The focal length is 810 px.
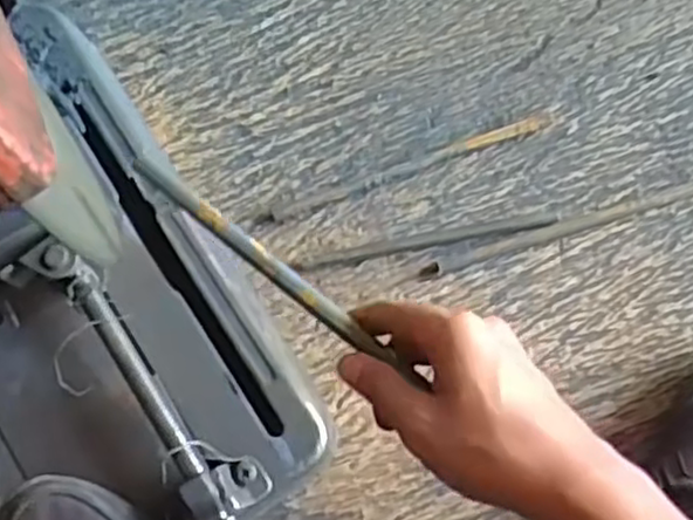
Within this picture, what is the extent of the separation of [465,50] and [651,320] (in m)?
0.290

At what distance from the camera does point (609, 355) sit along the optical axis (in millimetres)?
668

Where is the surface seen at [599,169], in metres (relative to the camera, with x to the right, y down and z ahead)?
(0.222, -0.079, 0.704)

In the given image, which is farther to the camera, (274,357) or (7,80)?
(274,357)

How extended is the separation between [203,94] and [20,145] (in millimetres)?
469

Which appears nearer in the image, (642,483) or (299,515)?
(642,483)

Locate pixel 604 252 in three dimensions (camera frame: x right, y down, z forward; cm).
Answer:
(22.1, -0.7, 68.8)

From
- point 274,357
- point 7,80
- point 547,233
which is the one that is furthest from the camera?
point 547,233

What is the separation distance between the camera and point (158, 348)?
2.036 ft

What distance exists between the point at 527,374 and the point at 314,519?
351 millimetres

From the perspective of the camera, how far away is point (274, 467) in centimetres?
59.4

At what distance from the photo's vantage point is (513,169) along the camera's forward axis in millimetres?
707

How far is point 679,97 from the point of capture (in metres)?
0.718

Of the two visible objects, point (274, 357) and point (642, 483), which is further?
point (274, 357)

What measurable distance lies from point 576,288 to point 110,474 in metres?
0.398

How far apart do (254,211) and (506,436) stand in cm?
42.1

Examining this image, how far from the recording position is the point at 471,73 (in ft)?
2.403

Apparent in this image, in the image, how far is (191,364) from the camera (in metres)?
0.616

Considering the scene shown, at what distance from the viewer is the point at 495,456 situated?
12.90 inches

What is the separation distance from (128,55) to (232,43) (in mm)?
96

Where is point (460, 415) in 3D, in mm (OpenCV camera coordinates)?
(48, 65, 340)

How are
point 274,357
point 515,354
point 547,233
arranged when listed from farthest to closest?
point 547,233, point 274,357, point 515,354

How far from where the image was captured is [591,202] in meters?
0.698
